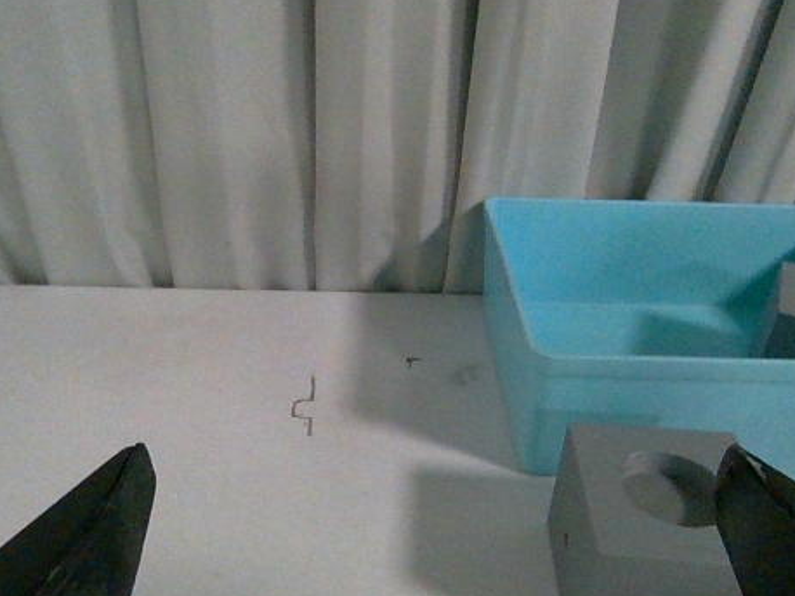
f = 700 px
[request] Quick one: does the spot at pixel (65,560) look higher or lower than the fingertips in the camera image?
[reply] Lower.
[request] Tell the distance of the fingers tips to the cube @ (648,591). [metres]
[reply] 0.268 m.
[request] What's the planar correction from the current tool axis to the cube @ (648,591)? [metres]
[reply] Right by 0.124 m, then down by 0.200 m.
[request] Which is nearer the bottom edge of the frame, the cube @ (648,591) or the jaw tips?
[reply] The cube @ (648,591).
